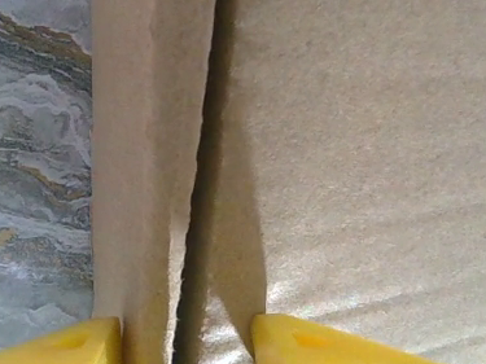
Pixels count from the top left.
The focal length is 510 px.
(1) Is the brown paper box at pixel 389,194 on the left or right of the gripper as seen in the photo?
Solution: right
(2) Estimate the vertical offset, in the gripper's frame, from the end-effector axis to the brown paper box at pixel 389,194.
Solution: 2.0cm up
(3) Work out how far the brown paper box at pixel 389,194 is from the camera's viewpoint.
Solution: 10.2cm
